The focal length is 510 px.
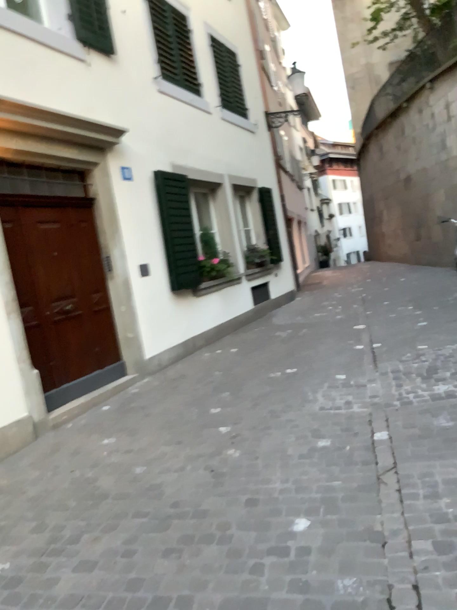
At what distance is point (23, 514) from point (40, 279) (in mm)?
2311

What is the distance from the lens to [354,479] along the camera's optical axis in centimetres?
279

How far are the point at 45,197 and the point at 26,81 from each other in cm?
101

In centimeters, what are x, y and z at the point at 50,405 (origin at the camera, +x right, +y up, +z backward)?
(-160, -96, -461)

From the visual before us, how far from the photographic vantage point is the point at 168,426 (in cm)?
397

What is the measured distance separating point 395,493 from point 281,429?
118 centimetres

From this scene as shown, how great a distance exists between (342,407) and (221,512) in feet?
5.29

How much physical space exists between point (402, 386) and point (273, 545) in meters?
2.25

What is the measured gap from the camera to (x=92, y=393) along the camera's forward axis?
499 centimetres

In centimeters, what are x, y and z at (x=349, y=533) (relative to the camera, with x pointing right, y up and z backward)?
(55, -106, -229)

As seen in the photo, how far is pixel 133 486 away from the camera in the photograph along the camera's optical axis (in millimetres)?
3043

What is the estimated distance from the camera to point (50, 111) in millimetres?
4453

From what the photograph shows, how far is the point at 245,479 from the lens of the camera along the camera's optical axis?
2.95 metres

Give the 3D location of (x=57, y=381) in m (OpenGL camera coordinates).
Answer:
(-1.58, -0.77, -4.75)

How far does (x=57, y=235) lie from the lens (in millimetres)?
4863

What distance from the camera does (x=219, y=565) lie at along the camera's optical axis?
221 centimetres

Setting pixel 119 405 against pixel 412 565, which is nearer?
pixel 412 565

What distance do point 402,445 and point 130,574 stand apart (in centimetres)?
175

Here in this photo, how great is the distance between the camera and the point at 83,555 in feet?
7.92
